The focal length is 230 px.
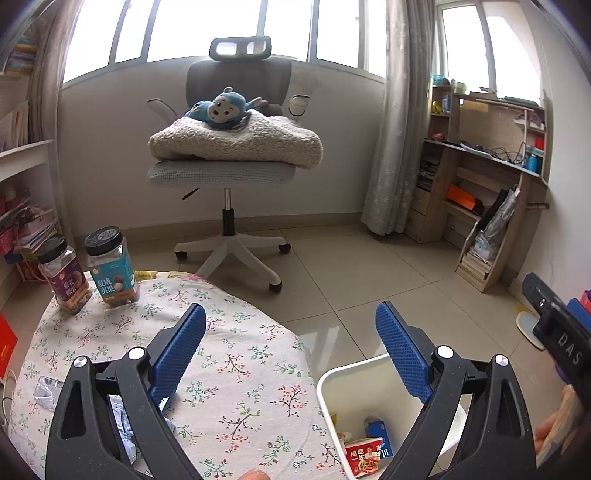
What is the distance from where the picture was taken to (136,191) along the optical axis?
1.051 m

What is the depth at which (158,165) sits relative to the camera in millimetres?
596

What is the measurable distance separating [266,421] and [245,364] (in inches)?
4.19

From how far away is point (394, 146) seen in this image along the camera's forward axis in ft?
3.658

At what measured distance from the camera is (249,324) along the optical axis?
1.420 feet

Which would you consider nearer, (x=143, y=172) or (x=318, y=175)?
(x=143, y=172)

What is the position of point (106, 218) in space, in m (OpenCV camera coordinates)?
(-1.110, -0.157, 1.033)

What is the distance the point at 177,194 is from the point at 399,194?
1.316 meters

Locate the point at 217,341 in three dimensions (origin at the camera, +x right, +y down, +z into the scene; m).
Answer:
(-0.132, 0.173, 0.365)

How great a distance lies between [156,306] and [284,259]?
76.8 cm

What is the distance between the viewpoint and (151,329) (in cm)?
35.9

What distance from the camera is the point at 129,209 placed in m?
1.077

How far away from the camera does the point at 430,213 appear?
4.343 feet

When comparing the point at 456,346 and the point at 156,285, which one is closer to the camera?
the point at 156,285

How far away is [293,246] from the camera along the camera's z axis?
1252 millimetres

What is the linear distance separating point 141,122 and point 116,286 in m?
1.005

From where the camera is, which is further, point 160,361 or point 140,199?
point 140,199

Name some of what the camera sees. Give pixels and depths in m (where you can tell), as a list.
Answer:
- desk [236, 369]: 0.319 m
- chair [225, 173]: 0.604 m
- bin [332, 384]: 0.328 m
- blue box [376, 430]: 0.366 m
- red cup [363, 456]
